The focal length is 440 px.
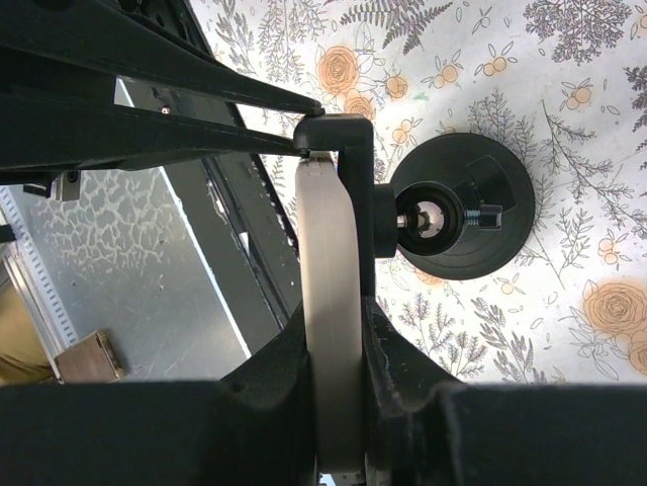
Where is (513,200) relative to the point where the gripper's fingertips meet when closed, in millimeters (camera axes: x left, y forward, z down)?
(-128, 156, -50)

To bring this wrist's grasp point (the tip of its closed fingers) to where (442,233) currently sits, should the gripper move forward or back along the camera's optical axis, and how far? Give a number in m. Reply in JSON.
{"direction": "forward", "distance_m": 0.075}

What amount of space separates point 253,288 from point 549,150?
316 mm

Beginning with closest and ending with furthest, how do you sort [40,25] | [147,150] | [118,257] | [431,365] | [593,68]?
1. [431,365]
2. [40,25]
3. [147,150]
4. [593,68]
5. [118,257]

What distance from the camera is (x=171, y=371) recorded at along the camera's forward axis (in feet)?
1.942

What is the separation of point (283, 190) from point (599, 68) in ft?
0.915

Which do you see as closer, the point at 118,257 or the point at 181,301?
the point at 181,301

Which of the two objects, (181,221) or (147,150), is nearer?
(147,150)

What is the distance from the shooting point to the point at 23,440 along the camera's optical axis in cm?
3.3

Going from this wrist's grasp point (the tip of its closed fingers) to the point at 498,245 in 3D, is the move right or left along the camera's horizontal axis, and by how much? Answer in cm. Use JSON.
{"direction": "right", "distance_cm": 12.4}

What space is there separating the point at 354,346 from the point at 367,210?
0.171ft

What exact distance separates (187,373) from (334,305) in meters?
0.539

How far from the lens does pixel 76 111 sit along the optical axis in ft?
0.377

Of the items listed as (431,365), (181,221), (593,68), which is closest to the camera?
(431,365)

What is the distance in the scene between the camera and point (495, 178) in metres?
0.306

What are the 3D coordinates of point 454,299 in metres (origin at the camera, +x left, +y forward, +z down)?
(-0.111, 0.366, 0.048)

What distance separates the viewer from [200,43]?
0.453m

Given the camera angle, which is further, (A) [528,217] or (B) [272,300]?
(B) [272,300]

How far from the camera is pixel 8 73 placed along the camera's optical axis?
0.387ft

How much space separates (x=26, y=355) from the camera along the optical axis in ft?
2.829

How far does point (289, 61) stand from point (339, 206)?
347mm

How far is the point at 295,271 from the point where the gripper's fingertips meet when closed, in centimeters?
30.1

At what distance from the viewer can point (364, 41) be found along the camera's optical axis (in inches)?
14.12

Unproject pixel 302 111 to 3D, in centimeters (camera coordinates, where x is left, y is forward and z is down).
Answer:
(0.7, 14.7, -4.4)

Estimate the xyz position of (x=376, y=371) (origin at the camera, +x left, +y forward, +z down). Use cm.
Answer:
(-1.0, 8.2, 2.4)

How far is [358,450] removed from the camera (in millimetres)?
95

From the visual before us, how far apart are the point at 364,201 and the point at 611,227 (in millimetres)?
248
